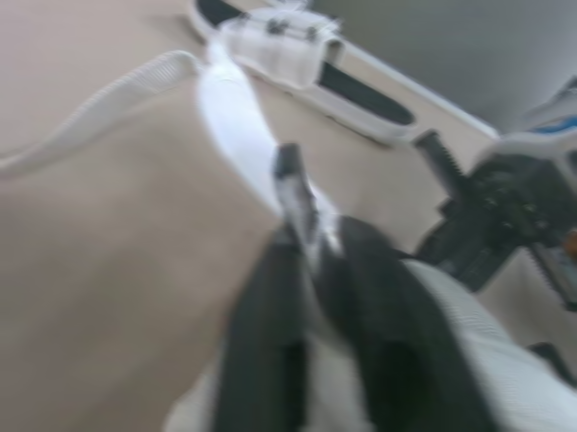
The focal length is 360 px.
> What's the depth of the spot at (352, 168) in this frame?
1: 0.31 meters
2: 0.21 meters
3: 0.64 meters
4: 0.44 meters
1
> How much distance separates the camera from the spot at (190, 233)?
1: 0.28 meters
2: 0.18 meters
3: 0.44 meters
2
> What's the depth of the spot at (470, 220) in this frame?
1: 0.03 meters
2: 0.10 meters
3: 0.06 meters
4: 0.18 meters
4
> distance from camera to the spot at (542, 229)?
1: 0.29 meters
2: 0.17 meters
2
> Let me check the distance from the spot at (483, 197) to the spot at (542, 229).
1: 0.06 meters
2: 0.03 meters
2
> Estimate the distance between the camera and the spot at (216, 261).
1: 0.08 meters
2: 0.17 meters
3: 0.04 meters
2
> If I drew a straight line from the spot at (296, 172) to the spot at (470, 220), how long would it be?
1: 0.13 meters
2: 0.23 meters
1
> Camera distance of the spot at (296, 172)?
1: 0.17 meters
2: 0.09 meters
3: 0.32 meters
2
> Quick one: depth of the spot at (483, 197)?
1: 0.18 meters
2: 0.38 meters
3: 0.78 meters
1
